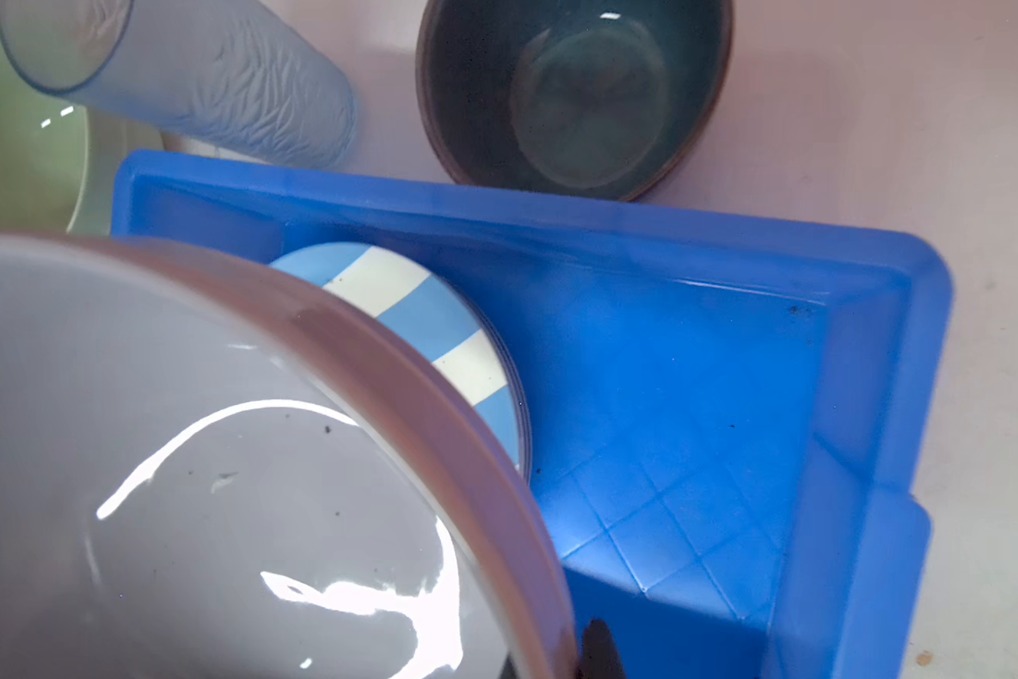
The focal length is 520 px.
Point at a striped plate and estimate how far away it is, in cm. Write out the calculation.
Position in the image: (370, 275)
Endpoints: (322, 244), (526, 413)
Span in pixels = √((526 − 322)² + (413 − 244)²) = 265 px
Real span ≈ 13.8 cm
Distance from the camera = focal length × real span / span in pixels = 520 × 13.8 / 265 = 27.1 cm
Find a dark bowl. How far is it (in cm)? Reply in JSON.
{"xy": [574, 36], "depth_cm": 27.5}
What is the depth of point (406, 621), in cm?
12.9
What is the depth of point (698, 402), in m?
0.27
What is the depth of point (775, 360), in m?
0.26
